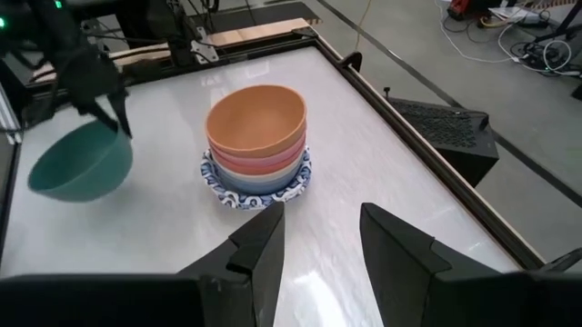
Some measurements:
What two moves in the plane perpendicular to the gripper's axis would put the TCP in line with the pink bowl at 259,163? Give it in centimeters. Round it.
left 5 centimetres, then down 8 centimetres
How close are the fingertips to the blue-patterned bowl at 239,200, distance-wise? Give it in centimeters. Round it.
34 centimetres
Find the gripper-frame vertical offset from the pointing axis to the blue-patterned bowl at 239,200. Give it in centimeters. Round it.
down 15 centimetres
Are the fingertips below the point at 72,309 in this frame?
no
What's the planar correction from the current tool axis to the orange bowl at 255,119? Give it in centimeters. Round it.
left 7 centimetres, then down 4 centimetres
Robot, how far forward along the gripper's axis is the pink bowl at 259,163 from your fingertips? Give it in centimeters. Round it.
27 centimetres
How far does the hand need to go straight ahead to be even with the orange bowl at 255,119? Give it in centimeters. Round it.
37 centimetres
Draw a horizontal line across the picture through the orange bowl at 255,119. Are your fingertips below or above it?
below
